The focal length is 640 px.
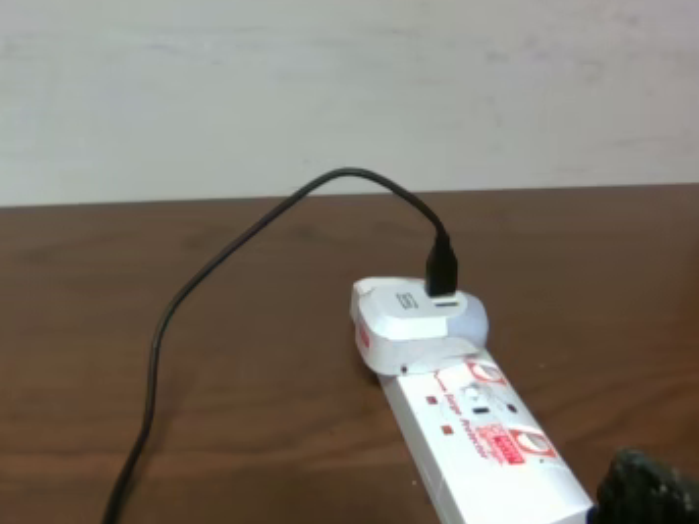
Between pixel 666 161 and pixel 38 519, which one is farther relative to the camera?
pixel 666 161

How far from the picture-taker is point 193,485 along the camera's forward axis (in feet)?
0.999

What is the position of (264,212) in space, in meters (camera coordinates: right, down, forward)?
(-0.082, -0.046, 0.598)

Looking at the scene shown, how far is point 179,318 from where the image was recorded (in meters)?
0.431

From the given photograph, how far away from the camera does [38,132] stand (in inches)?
21.55

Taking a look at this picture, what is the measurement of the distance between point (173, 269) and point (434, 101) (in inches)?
11.81

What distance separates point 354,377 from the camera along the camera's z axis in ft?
1.289

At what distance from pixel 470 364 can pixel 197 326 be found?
0.181 metres

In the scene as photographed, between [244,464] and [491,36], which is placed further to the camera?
[491,36]

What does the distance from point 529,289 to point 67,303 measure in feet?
1.128

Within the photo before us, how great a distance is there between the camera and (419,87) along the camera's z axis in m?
0.615

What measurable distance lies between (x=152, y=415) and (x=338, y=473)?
0.359 ft

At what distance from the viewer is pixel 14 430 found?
1.059 ft

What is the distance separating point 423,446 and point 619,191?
1.594ft

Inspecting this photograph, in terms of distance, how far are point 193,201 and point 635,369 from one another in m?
0.400

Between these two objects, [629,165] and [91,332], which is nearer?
[91,332]

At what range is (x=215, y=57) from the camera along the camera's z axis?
0.557m

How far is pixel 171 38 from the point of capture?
21.25 inches

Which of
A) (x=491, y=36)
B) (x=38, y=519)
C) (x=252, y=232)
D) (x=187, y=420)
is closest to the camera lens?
(x=38, y=519)

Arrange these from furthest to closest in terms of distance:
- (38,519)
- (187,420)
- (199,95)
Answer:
1. (199,95)
2. (187,420)
3. (38,519)

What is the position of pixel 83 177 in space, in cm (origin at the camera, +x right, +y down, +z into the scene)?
(-25.1, -8.0, 57.6)

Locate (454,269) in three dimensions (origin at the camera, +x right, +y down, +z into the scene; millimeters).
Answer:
(56, 5, 363)

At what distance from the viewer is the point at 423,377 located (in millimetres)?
353
